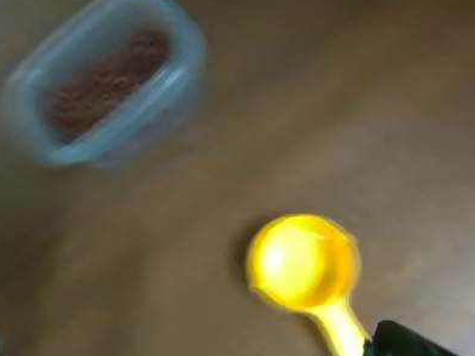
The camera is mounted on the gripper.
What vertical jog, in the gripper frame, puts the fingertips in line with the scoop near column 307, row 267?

You'd move 0.100 meters down.

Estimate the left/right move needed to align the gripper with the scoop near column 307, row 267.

Close to 0.090 meters to the right.

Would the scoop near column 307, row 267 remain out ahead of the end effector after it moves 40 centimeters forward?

Nope

